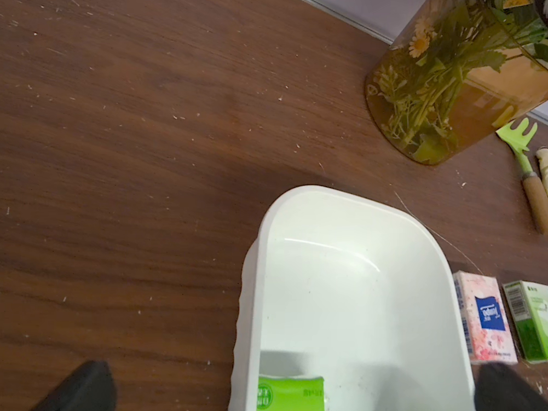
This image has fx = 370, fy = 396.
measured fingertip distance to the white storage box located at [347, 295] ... 228mm.
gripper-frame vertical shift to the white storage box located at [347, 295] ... Down by 148mm.
